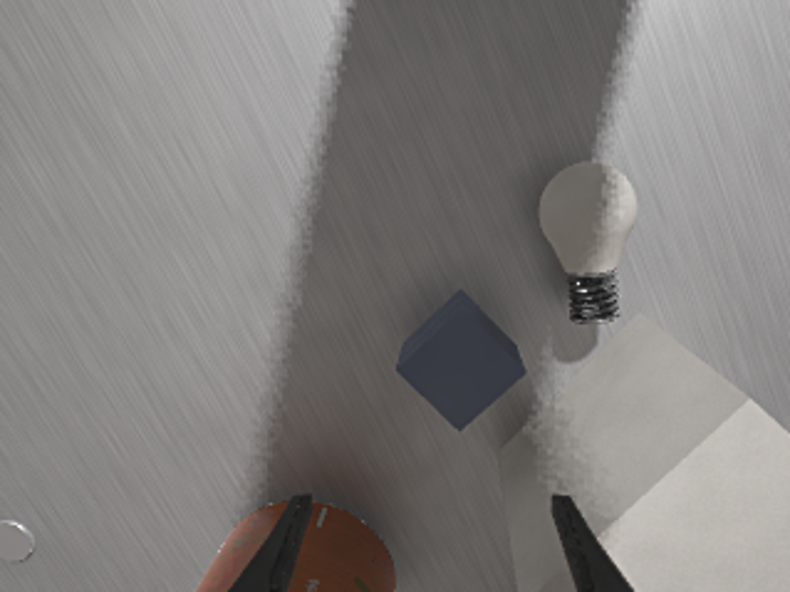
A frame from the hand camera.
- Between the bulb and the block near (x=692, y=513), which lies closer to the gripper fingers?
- For the bulb versus the block near (x=692, y=513), the item nearer the tool tip is the block.
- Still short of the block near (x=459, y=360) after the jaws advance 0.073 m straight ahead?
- no
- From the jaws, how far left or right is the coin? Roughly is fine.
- With respect to the gripper tips, the lateral displacement of the coin is 0.17 m to the left.
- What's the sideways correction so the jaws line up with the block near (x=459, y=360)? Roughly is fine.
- Compared with the fingertips, the block near (x=459, y=360) sits off to the side by 0.01 m to the right.
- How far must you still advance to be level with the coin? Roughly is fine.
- The axial distance from the jaws to the coin is 0.07 m.
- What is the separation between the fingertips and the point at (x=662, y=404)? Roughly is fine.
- The separation between the fingertips and the point at (x=662, y=404) measures 0.07 m.
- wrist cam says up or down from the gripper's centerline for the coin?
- To point straight at the coin, the robot's hand shifts in its camera picture down.
